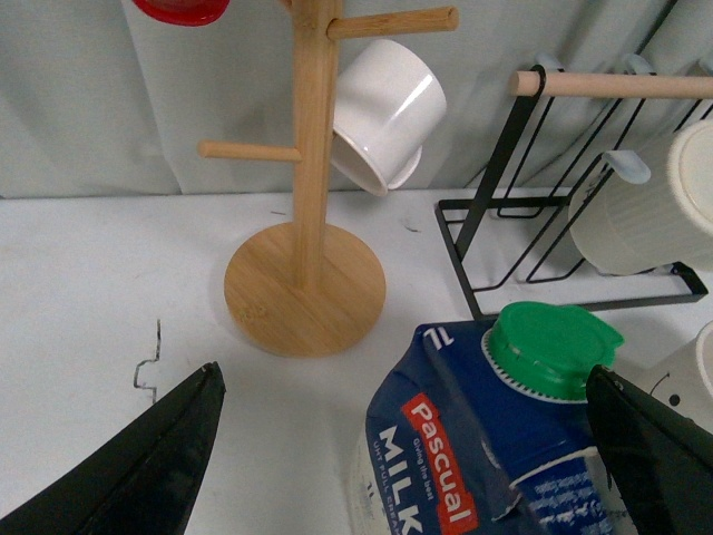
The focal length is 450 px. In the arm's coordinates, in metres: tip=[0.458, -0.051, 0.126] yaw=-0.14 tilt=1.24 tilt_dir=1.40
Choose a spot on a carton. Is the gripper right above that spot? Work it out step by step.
Carton: at (468, 458)
Where the gripper would land: below the picture
Gap right in the picture ≈ 0.028 m
Gap up in the picture ≈ -0.006 m (measured in the arm's xy plane; from this camera angle, the point appears above the landing spot)
Picture right, in the arm's axes = (cos(yaw), sin(yaw)) = (cos(-0.14), sin(-0.14)) = (0.990, -0.140)
Picture up, in the arm's axes = (-sin(yaw), cos(yaw)) = (0.140, 0.990)
Move = gap right · picture right + gap up · picture up = 0.028 · (0.990, -0.140) + (-0.006) · (0.140, 0.990) = (0.027, -0.010) m
Target = tip + move = (0.458, -0.051) + (0.027, -0.010) = (0.485, -0.061) m
Distance to move = √(0.027² + (-0.010)²) = 0.029 m
Lined up (within 0.02 m)? 0.029 ≥ 0.02, so no
